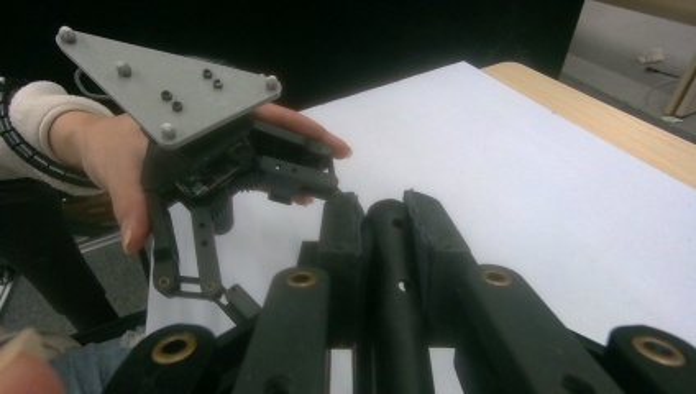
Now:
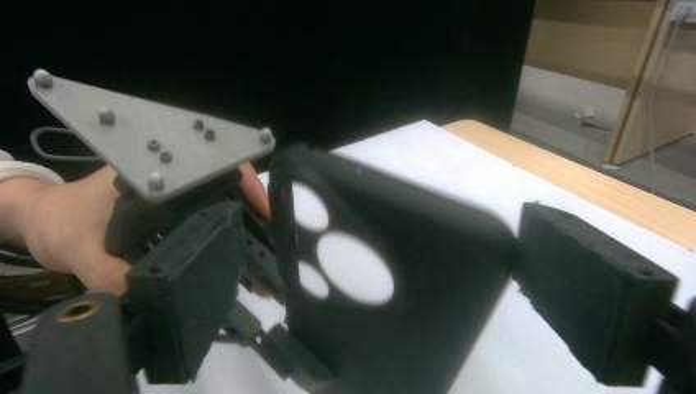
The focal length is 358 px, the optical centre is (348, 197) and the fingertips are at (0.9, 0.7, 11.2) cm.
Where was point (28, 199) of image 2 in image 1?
[82, 132]
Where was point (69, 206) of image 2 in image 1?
[113, 140]
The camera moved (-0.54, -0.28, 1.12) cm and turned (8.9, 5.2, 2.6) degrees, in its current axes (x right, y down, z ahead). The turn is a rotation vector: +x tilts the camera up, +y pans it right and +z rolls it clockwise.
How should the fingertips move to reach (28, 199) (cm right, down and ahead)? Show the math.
Match in image 1: (82, 132)
Lens distortion: small
With the camera's turn undone = (82, 132) rotated by (-8.9, -5.2, -2.6) degrees = (30, 199)
Shift in x = 30 - 28 = 2 px, too small to triangulate
Depth by eye: about 19.1 cm
Right of the camera = (x - centre x) * depth / focal length = (28 - 348) * 19.1 / 358 = -17.1 cm
Down from the camera = (y - centre y) * depth / focal length = (199 - 197) * 19.1 / 358 = 0.1 cm
Offset = (right, down, depth) - fingertips = (-17.1, 0.1, 19.1) - (0.9, 0.7, 11.2) = (-18.0, -0.6, 7.9) cm
Between the fingers? no
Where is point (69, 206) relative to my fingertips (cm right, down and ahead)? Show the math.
Match in image 1: (113, 140)
Lens distortion: small
With the camera's turn undone = (113, 140) rotated by (-8.9, -5.2, -2.6) degrees = (65, 206)
Shift in x = 65 - 69 = -4 px, too small to triangulate
Depth by eye: about 17.5 cm
Right of the camera: about -13.8 cm
Down from the camera: about 0.4 cm
Offset = (right, down, depth) - fingertips = (-13.8, 0.4, 17.5) - (0.9, 0.7, 11.2) = (-14.7, -0.3, 6.3) cm
Between the fingers? no
